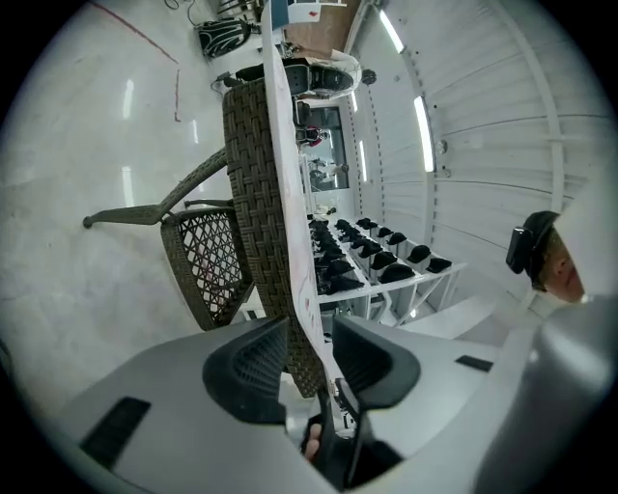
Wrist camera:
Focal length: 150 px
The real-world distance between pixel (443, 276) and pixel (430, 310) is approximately 0.60 meters.
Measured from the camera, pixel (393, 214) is 3.61 meters away.
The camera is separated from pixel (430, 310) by 1.25 meters.
